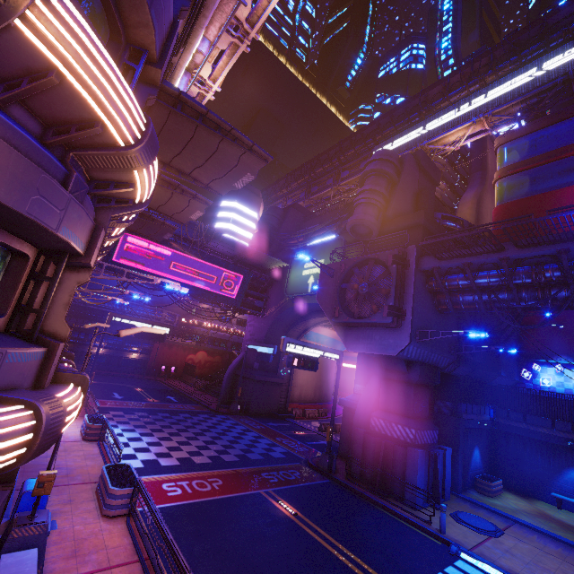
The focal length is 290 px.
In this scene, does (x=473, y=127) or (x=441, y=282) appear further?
(x=473, y=127)

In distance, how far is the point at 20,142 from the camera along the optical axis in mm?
3658

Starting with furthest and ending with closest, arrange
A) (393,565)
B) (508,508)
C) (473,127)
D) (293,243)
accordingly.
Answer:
(473,127) > (293,243) > (508,508) > (393,565)

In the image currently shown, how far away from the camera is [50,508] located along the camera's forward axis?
30.6ft

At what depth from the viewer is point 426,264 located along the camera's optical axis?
51.5 feet

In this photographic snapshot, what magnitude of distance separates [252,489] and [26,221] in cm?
1451

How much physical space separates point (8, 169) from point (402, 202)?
2566 centimetres

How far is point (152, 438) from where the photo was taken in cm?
1816

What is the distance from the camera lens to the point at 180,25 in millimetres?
10203

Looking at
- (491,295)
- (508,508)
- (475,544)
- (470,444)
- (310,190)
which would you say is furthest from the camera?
(310,190)

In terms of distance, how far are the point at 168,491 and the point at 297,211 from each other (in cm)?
3419

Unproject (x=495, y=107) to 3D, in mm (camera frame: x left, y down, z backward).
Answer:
(-25975, -22400, -35750)

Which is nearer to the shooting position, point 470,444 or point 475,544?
point 475,544

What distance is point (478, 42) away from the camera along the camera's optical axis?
245ft

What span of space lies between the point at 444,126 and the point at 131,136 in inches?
1848

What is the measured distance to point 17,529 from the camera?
6.77 metres

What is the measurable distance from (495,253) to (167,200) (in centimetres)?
1609

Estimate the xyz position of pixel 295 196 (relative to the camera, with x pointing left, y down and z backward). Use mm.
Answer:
(-1956, -20689, -65875)

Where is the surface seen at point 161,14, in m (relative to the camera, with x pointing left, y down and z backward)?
(2.60, -5.65, -5.96)

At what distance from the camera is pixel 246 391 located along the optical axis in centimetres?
3209

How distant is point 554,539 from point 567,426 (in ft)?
27.0

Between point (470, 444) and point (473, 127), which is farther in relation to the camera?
point (473, 127)

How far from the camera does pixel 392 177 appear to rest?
24250 millimetres
